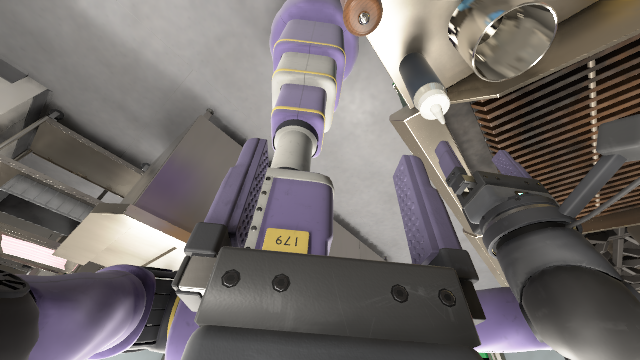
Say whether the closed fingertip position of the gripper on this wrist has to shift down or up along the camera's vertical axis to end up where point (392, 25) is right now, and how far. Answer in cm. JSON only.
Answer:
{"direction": "up", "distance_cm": 26.5}

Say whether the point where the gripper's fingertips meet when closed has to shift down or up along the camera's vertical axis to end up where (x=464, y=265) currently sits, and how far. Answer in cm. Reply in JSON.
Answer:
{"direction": "down", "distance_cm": 4.0}

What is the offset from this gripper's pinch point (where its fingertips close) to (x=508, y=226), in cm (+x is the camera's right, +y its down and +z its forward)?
(15.0, 5.0, 7.3)

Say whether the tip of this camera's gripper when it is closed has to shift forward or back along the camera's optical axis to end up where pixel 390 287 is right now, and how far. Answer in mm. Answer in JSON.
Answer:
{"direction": "back", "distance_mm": 64}

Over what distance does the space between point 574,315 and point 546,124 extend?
50.1 centimetres

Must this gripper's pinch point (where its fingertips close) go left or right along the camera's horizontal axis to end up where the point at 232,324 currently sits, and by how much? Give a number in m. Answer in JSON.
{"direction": "left", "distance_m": 0.027}

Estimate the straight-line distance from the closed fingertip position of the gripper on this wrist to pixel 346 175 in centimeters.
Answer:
184.6

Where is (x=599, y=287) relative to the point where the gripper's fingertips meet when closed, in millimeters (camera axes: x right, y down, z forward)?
(171, 80, 25)

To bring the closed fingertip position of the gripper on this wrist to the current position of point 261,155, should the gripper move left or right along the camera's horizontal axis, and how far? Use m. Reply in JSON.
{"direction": "left", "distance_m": 0.034}

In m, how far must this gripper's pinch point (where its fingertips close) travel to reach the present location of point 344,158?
1.72

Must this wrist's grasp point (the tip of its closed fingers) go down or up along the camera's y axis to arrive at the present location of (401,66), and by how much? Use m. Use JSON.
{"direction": "up", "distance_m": 0.205}

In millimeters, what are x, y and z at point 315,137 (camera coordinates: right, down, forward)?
(-12, -111, 637)

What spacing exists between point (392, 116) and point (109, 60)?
5.561 feet

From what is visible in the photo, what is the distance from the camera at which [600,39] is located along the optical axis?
36.4 centimetres

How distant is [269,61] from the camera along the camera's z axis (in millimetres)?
1358

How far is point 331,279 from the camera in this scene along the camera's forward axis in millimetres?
65

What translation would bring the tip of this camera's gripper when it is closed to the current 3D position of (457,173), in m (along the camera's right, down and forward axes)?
(0.136, 0.005, 0.122)

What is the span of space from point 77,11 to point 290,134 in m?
1.51

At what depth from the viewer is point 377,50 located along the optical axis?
465 millimetres

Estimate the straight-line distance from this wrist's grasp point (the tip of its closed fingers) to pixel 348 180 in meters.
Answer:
1.89
